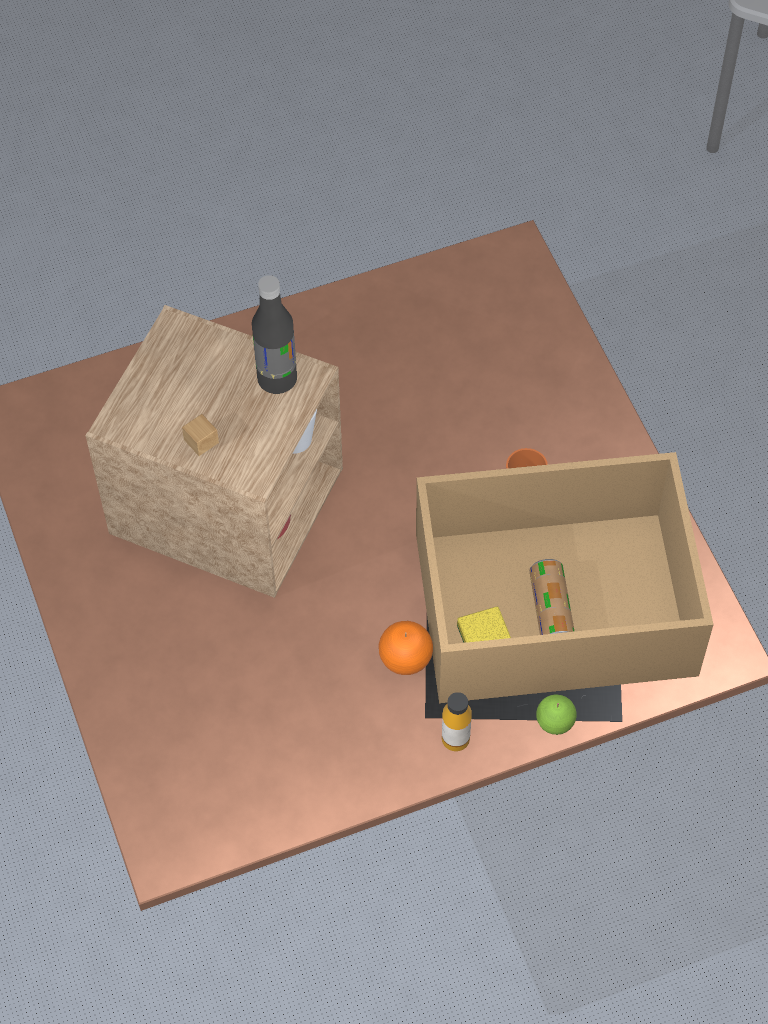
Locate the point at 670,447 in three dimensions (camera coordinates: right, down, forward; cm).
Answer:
(59.4, -13.4, 427.0)

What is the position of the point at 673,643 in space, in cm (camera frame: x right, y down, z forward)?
(42.7, 19.4, 304.2)

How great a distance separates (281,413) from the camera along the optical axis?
305.8 cm

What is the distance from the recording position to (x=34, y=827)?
3.847m

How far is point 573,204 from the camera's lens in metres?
4.601

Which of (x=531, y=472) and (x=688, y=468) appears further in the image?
(x=688, y=468)

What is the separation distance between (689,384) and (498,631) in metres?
1.357

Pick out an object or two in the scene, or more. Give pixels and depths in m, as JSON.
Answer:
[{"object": "bottle", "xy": [456, 722], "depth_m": 3.008}]

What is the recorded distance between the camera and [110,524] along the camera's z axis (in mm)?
3256

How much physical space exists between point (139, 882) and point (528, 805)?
3.535ft

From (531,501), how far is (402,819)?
2.926 ft

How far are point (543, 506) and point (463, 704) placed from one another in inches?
15.71

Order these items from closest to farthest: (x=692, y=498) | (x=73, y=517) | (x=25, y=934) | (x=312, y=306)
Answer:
(x=73, y=517)
(x=312, y=306)
(x=25, y=934)
(x=692, y=498)

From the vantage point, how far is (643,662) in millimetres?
3086

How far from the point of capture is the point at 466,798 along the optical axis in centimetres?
387.2

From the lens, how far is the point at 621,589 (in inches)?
126.95

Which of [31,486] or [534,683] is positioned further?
[31,486]

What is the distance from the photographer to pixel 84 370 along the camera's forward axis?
3.449m
